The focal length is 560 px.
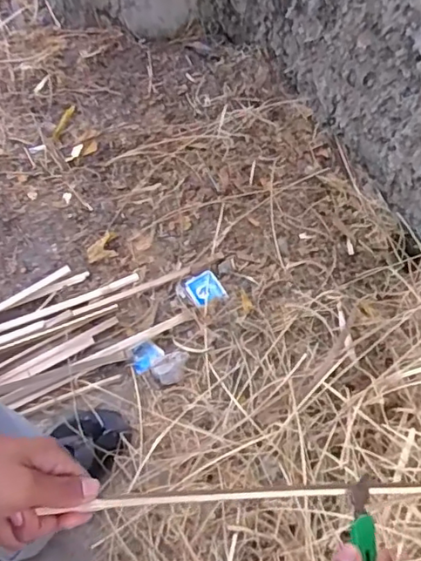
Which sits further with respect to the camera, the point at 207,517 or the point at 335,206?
the point at 335,206

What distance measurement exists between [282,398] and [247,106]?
63.4cm

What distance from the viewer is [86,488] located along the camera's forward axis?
0.394 meters

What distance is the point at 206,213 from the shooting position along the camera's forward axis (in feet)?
3.605

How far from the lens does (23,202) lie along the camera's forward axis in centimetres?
112.8

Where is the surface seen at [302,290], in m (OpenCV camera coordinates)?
(0.166, 0.018, 1.005)

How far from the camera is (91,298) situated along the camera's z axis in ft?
3.353

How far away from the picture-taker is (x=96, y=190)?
1.139 m

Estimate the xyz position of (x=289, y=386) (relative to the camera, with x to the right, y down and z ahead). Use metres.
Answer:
(0.126, 0.168, 0.874)

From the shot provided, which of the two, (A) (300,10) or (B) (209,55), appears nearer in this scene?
(A) (300,10)

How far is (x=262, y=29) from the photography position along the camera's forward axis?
1222mm

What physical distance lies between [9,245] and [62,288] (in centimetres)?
15.2

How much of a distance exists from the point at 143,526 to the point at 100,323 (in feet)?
1.182

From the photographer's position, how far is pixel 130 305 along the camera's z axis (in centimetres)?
102.1

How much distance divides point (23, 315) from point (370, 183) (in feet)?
2.412

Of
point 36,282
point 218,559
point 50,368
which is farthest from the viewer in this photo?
point 36,282

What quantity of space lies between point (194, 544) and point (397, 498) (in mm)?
287

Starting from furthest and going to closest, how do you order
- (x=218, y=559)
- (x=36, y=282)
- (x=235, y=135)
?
(x=235, y=135) > (x=36, y=282) > (x=218, y=559)

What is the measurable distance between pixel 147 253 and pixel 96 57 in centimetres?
51.3

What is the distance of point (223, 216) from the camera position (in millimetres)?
1097

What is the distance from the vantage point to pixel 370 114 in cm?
106.8

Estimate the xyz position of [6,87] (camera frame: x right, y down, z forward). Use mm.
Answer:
(-458, -433, 1267)

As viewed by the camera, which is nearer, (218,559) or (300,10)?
(218,559)
